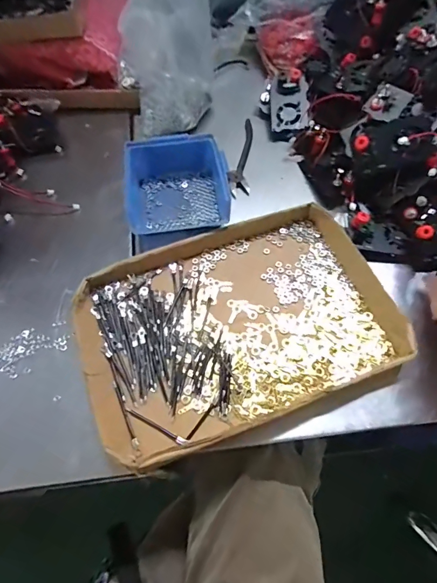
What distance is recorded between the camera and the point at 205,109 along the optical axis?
607 millimetres

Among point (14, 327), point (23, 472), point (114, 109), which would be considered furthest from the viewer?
point (114, 109)

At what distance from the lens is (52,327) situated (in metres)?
0.442

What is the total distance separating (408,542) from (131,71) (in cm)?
121.6

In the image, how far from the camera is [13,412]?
0.403m

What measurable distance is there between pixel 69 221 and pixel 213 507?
40.6cm

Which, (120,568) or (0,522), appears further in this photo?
(0,522)

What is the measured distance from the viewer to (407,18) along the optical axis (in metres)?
0.568

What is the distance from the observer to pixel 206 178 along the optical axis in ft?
1.799

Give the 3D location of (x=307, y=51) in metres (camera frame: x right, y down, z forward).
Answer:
(0.147, -0.398, 0.628)

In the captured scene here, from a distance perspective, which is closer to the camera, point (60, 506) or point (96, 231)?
point (96, 231)

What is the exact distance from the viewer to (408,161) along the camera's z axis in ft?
1.553

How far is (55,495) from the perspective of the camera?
814 mm

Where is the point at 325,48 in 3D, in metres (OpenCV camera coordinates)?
(0.174, -0.395, 0.615)

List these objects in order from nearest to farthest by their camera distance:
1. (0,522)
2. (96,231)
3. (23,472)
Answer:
(23,472), (96,231), (0,522)

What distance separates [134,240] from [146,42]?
0.813 feet

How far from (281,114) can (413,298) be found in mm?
336

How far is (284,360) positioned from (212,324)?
0.296 ft

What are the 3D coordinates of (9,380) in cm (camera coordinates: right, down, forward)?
(-22.8, 9.7, 41.3)

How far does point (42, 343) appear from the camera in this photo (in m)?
0.432

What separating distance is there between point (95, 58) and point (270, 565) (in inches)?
27.92

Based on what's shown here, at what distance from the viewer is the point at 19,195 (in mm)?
526

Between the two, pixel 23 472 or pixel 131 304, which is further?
pixel 131 304
